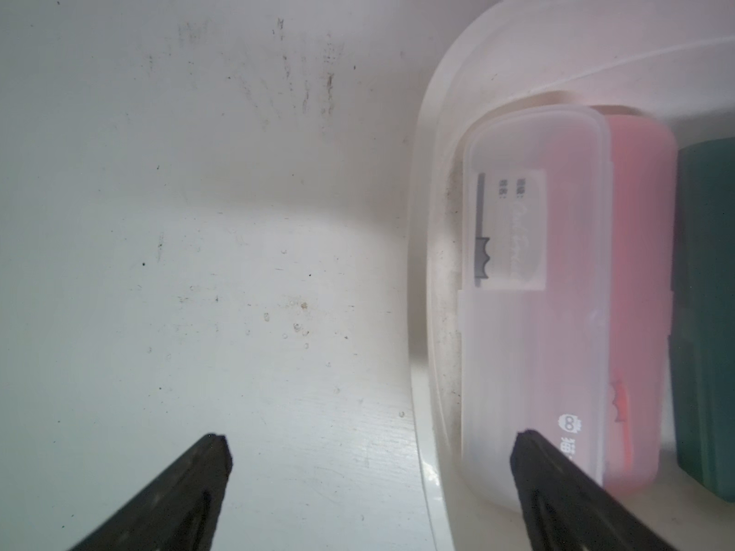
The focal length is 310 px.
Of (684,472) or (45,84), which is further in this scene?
(45,84)

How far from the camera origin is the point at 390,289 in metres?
0.210

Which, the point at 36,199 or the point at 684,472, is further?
the point at 36,199

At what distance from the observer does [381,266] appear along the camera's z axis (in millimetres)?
210

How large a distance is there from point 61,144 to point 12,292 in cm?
10.7

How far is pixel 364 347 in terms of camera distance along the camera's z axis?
214 mm

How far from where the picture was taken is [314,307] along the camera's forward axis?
8.44 inches

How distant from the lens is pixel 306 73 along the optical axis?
20.6 cm

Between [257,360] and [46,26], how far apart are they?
0.262 metres

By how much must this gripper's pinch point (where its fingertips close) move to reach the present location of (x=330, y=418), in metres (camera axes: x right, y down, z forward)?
(-0.028, 0.044, 0.123)

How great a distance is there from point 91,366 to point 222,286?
11.3 centimetres

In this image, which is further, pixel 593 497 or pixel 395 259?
pixel 395 259

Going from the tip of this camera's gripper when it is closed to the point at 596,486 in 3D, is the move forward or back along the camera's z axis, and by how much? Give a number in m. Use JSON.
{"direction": "back", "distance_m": 0.027}

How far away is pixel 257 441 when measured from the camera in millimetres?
223

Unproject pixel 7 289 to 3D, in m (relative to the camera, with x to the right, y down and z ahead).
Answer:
(-0.261, 0.009, 0.228)

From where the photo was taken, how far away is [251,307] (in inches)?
8.55

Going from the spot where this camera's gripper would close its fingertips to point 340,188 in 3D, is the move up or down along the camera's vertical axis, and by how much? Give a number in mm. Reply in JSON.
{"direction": "up", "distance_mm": 104}

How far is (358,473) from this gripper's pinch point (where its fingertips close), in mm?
148

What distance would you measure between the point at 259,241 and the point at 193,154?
0.238ft

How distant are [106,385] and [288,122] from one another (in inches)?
8.64

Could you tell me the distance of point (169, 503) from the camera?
0.233 feet

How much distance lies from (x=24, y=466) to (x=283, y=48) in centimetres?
34.1

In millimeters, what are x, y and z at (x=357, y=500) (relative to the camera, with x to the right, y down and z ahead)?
(-7, 149, 221)

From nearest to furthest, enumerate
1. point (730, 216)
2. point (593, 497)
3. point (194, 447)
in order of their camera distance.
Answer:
point (593, 497) < point (194, 447) < point (730, 216)

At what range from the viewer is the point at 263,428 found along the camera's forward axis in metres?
0.222

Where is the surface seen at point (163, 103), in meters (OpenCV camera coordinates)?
(-0.140, -0.111, 0.214)

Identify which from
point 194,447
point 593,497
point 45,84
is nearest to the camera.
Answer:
point 593,497
